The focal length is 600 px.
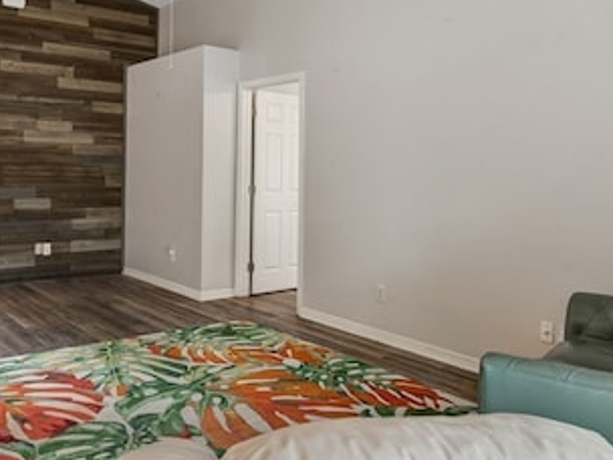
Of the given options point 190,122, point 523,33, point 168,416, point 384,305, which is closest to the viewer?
point 168,416

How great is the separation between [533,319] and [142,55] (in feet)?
16.2

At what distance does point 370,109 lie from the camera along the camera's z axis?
4.49 m

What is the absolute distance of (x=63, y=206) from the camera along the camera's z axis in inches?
244

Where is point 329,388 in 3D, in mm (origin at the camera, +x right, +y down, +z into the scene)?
(105, 862, 3515)

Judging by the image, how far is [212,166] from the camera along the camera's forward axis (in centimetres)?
557

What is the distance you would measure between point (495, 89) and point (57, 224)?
14.9 ft

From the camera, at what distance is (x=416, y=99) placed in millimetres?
4208

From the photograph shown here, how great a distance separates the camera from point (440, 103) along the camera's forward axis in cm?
408

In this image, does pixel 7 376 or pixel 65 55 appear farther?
pixel 65 55

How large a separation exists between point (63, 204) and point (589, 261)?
4.92 m

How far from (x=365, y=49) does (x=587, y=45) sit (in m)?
1.55

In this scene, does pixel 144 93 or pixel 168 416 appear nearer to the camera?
pixel 168 416

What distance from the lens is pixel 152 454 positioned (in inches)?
47.3

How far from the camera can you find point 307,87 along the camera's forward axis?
16.2ft

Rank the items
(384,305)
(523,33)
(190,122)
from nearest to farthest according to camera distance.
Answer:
1. (523,33)
2. (384,305)
3. (190,122)

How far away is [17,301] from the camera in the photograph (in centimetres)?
516

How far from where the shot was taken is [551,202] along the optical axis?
363 centimetres

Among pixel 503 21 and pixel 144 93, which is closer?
pixel 503 21

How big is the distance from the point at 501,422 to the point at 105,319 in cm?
408

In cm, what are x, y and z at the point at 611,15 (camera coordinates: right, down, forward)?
(157, -113, 330)

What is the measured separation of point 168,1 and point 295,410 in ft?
16.1

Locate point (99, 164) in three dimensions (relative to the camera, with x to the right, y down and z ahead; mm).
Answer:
(-2323, -734, 6458)
